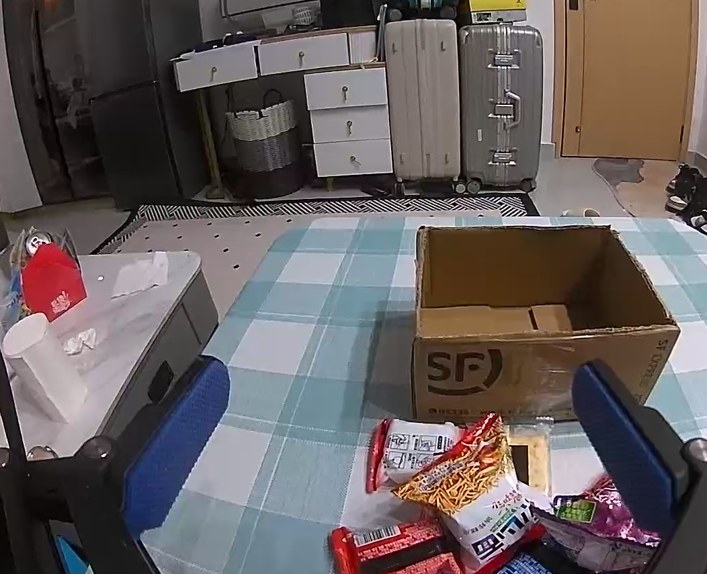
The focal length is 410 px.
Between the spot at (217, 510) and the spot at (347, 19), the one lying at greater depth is the spot at (347, 19).
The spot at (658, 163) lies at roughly 1.87 meters from the camera.
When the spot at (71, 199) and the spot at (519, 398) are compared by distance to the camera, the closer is the spot at (519, 398).
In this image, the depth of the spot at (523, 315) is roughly 0.41 meters.
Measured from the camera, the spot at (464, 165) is 1.72 meters away.
